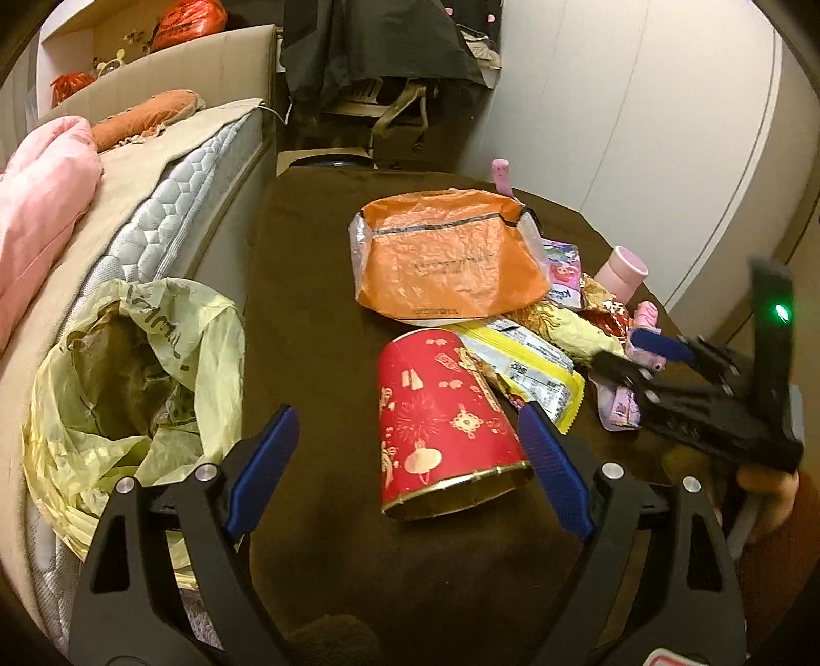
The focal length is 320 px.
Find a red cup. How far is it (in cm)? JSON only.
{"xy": [446, 424], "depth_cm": 11.8}
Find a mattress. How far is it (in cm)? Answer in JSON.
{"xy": [169, 205], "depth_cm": 36.0}
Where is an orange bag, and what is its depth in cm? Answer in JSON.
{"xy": [446, 262], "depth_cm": 23.0}
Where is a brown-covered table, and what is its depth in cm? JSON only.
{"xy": [318, 328], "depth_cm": 21.0}
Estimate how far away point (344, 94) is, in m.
0.861
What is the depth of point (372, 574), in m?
0.117
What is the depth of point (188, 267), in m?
0.475
